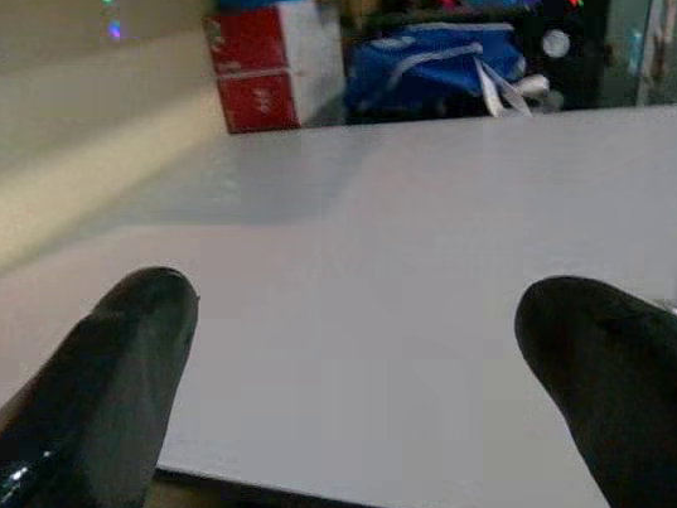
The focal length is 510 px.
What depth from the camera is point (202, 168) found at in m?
0.782

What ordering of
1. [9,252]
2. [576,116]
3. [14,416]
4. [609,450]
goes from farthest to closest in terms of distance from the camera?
[576,116] > [9,252] > [609,450] > [14,416]

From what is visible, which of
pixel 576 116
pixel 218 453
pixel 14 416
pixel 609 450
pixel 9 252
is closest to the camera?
pixel 14 416

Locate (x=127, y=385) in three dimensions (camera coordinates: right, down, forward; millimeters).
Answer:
(-29, 18, 68)

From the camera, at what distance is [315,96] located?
0.995 metres

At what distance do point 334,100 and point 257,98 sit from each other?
0.223 meters

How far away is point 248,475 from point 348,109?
0.819 metres

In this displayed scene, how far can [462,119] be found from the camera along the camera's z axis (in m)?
0.819

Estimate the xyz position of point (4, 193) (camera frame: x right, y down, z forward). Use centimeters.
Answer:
(-36.0, -6.5, 53.6)

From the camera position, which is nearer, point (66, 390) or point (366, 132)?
point (66, 390)

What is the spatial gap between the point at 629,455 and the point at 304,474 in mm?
221

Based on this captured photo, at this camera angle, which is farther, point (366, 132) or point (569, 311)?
point (366, 132)

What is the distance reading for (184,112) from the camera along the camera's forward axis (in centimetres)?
85.1

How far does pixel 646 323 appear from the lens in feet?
0.251

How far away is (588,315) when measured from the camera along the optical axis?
0.083 m

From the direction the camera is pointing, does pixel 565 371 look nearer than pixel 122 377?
No

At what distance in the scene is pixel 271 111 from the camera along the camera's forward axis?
36.83 inches

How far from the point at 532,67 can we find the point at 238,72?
581mm

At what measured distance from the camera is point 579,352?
0.281 ft

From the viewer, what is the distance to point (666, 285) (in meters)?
0.369

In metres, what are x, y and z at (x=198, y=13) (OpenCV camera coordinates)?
(-0.243, -0.418, 0.874)

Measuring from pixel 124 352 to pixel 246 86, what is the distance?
923mm
